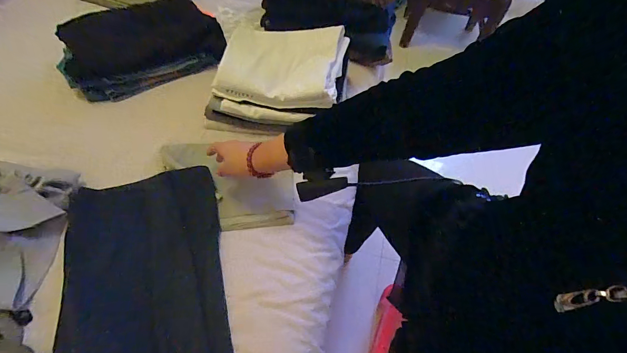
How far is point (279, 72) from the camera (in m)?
0.604
